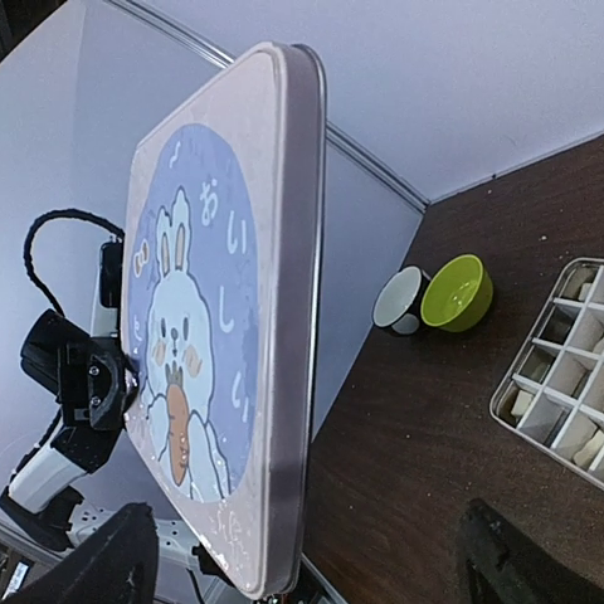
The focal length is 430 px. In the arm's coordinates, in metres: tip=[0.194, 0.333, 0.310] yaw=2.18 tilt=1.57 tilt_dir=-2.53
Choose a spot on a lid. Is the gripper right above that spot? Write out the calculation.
Lid: at (222, 258)
Where the gripper would land: right of the image
Error right in the image ≈ 0.022 m, ignoring height (the point only appears left of the landing spot because of the viewpoint)
Error up in the image ≈ 0.061 m
Image right, in the arm's axes = (cos(yaw), sin(yaw)) = (cos(2.18), sin(2.18)) = (-0.572, 0.820)
Image up, in the arm's axes = (-sin(yaw), cos(yaw)) = (-0.820, -0.572)
Move = error right · image right + error up · image up = 0.022 · (-0.572, 0.820) + 0.061 · (-0.820, -0.572) = (-0.063, -0.017) m
Target = tip + move = (0.194, 0.333) + (-0.063, -0.017) = (0.131, 0.316) m
Length of the move = √((-0.063)² + (-0.017)²) = 0.065 m
Lined up (within 0.02 m)? 0.065 ≥ 0.02, so no
